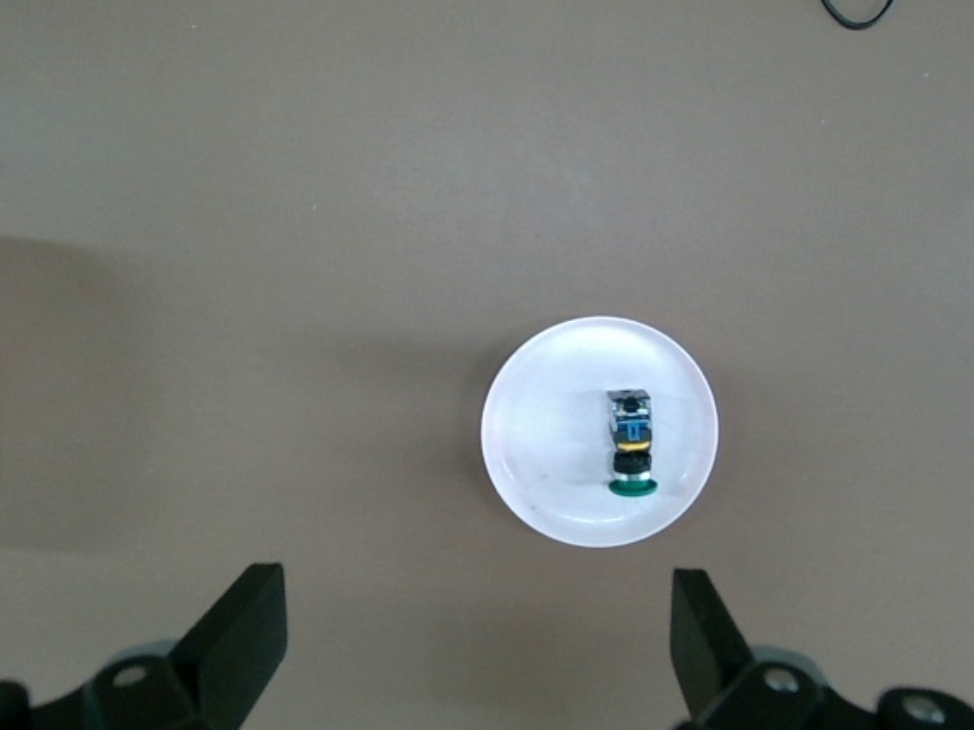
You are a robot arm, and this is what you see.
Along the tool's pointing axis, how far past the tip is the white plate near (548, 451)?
361 mm
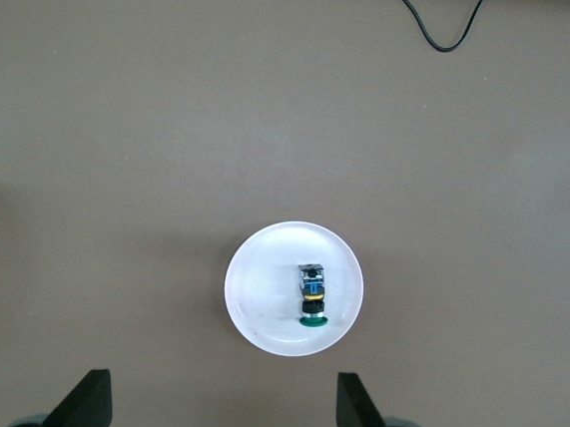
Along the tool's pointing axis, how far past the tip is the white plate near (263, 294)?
362 mm
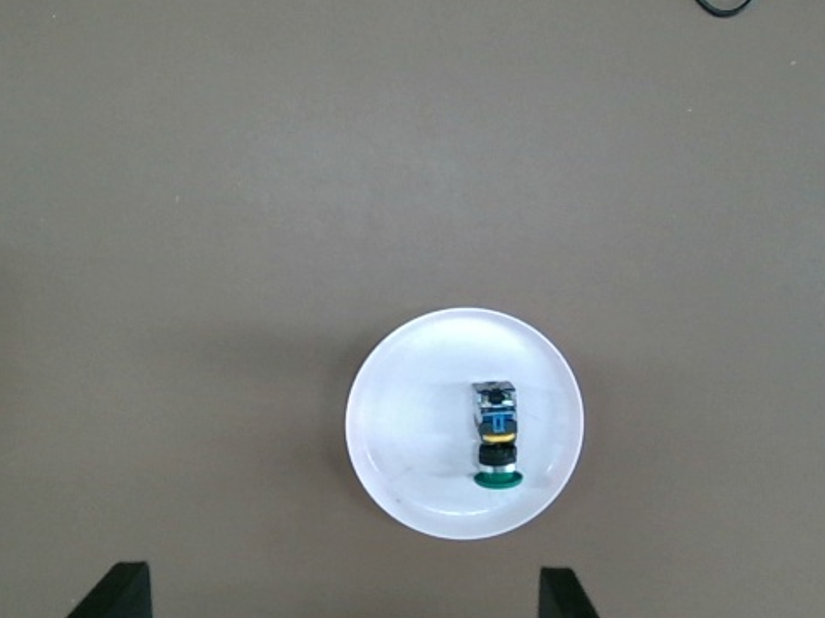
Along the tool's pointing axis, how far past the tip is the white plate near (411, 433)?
362 mm
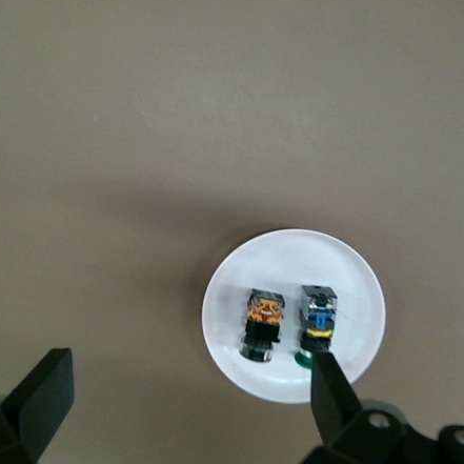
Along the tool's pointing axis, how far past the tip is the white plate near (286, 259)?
254 mm
